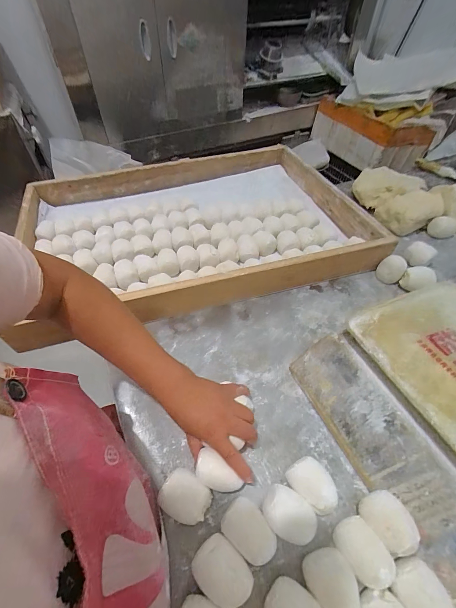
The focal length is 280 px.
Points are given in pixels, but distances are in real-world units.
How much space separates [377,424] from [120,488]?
33.4 cm

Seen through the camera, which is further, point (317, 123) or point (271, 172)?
point (317, 123)

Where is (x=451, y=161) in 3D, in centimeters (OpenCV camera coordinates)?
(81.6, -51.5, 111.8)

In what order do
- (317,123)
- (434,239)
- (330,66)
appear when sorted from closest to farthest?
(434,239), (317,123), (330,66)

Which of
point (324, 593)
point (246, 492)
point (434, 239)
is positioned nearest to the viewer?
point (324, 593)

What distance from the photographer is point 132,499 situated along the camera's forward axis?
24.6cm

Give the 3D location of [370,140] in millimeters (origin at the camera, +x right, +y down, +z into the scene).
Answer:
(719, -821, 1543)

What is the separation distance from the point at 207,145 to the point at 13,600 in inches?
66.79

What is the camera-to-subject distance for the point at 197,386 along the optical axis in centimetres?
36.2

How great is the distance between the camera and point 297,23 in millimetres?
1522

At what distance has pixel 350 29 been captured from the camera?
168.0cm

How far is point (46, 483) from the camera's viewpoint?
18.2 cm

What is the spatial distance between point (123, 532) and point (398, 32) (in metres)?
2.645

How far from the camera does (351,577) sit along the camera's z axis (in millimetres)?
267

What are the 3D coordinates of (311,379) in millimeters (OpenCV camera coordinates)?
(134, 127, 451)

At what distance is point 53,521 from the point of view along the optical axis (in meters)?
0.175

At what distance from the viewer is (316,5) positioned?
4.770 feet

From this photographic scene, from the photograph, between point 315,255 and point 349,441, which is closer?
point 349,441

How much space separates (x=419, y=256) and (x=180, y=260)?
0.548m

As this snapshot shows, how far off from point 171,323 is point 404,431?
41.5 cm

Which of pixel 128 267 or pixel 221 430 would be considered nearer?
pixel 221 430

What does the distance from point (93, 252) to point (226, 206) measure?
37.7 centimetres

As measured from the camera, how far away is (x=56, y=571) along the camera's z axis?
0.161 meters
